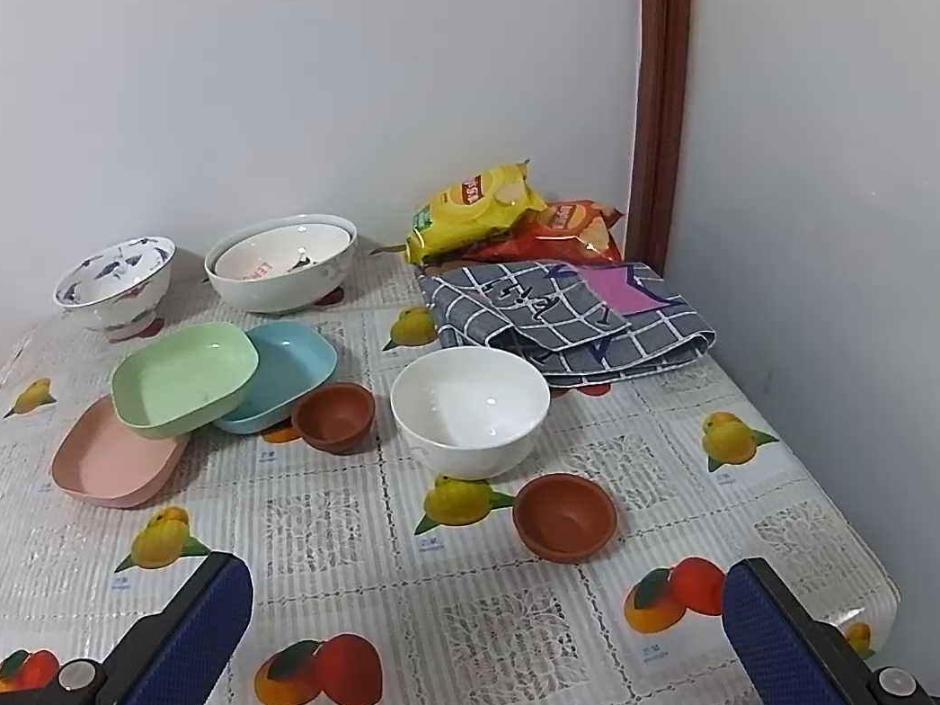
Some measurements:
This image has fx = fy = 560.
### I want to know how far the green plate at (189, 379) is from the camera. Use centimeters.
47.2

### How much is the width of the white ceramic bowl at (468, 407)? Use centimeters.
11.7

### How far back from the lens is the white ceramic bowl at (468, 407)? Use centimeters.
47.1

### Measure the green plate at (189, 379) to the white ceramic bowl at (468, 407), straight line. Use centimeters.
26.8

